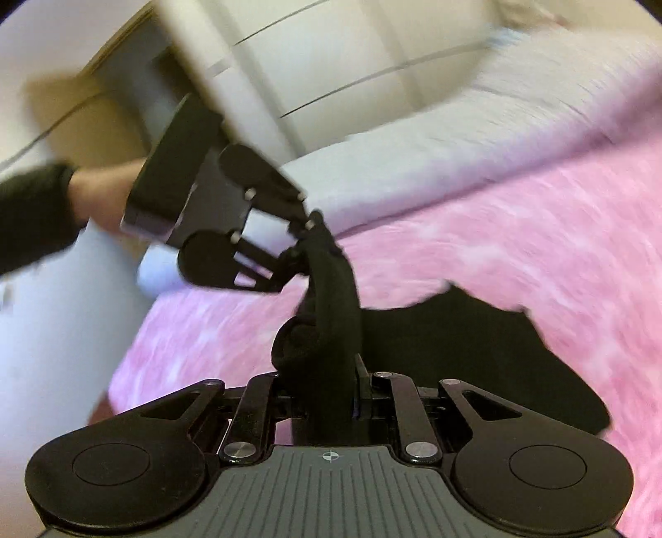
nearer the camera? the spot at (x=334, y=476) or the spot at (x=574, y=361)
the spot at (x=334, y=476)
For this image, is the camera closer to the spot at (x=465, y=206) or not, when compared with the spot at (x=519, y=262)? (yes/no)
no
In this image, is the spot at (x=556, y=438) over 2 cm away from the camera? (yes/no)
yes
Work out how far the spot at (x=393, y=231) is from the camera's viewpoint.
approximately 62.6 cm
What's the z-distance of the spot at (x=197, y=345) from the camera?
approximately 59.5 cm
